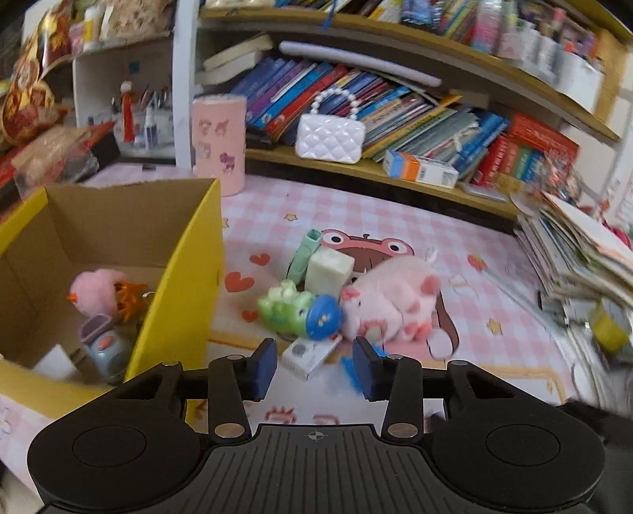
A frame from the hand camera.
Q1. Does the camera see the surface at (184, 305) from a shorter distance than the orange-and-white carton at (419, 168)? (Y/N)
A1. Y

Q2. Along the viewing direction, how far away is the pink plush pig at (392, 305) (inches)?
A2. 10.3 inches

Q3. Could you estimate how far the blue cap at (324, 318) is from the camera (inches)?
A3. 9.5 inches

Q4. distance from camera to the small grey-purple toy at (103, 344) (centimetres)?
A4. 19.2 centimetres

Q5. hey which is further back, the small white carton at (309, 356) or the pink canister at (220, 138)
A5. The pink canister

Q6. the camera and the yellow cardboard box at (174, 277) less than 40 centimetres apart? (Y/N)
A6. Y

